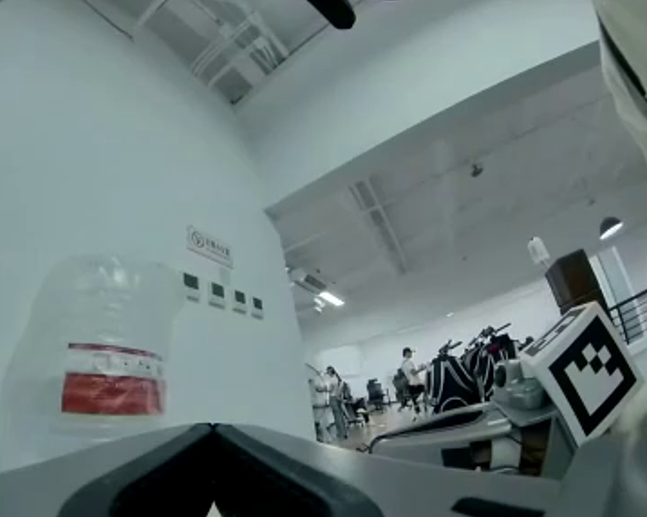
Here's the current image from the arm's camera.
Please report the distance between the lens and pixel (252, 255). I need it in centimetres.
136.0 cm
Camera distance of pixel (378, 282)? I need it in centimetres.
665.8 cm
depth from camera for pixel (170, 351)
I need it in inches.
25.8 in
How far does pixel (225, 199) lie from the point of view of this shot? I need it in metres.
1.332 m
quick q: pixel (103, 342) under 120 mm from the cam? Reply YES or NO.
NO
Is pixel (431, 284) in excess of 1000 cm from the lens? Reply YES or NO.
NO
